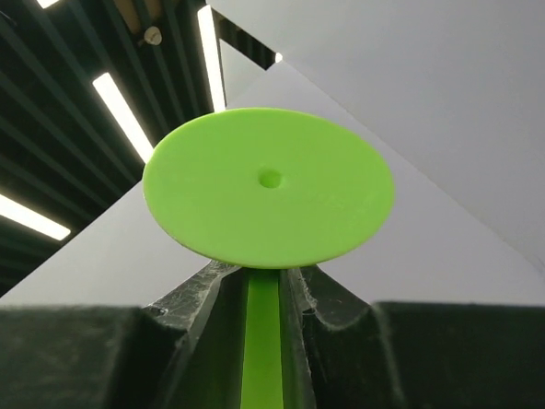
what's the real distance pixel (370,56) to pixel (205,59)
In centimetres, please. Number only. 210.4
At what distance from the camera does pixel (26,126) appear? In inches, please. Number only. 73.8
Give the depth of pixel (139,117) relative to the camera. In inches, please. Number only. 98.7
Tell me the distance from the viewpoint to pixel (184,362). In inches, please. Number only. 1.9
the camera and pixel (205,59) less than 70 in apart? no
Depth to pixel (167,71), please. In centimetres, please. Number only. 241.2
